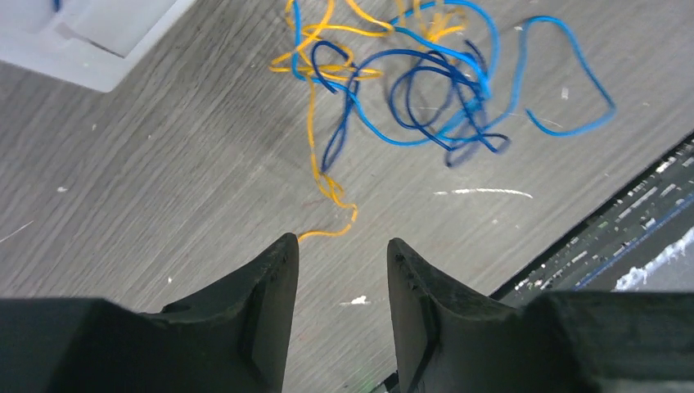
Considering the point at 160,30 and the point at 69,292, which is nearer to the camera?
the point at 160,30

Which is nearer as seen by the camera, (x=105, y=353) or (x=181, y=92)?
(x=105, y=353)

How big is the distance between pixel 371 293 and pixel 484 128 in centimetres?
13.8

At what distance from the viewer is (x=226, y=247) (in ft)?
0.677

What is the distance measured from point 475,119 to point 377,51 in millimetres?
74

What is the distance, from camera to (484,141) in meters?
0.217

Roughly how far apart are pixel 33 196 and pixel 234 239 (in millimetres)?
95

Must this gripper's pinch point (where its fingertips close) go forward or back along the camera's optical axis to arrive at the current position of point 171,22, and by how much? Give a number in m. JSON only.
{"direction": "back", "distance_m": 0.032}

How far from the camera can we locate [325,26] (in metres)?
0.160

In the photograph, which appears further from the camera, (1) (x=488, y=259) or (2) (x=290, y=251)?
(1) (x=488, y=259)

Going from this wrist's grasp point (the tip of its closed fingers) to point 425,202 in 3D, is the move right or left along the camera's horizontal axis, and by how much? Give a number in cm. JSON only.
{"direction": "right", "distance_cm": 5.4}

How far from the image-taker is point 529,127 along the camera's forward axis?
8.69 inches

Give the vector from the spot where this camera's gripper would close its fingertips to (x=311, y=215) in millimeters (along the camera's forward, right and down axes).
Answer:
(61, -19, -8)

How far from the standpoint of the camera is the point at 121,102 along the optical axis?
0.504 feet

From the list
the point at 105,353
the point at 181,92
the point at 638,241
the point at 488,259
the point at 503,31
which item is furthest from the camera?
the point at 638,241

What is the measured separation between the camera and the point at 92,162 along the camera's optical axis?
163 millimetres

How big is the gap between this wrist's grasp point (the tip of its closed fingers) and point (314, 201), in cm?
6.1

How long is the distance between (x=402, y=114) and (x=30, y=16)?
0.151m

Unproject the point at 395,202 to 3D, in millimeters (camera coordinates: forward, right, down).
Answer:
(223, 31, 2)

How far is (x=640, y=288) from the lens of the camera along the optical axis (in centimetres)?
35.8

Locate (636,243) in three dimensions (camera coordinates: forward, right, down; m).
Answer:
(0.315, 0.261, 0.040)

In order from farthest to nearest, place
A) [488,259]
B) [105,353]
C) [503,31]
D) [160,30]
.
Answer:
[488,259] > [503,31] > [160,30] > [105,353]

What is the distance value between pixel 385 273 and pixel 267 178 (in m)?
0.114

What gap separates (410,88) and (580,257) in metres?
0.237

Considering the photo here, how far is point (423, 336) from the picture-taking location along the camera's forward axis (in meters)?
0.072

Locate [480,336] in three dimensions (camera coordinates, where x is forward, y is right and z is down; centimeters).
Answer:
(4.7, 1.8, 1.8)

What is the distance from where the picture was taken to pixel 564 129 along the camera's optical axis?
0.752 feet
